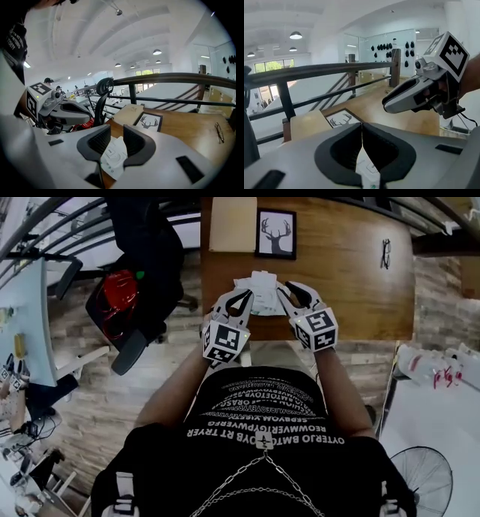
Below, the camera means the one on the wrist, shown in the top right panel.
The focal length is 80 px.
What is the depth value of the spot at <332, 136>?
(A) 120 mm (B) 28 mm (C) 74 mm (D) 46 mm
C
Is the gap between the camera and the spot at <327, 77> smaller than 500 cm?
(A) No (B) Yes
B
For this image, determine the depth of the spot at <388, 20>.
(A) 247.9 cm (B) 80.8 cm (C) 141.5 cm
A
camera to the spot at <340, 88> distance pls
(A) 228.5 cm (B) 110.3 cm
A
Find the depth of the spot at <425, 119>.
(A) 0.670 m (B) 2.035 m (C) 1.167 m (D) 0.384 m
D
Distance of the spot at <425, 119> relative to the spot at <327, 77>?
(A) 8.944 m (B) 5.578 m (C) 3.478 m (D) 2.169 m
D
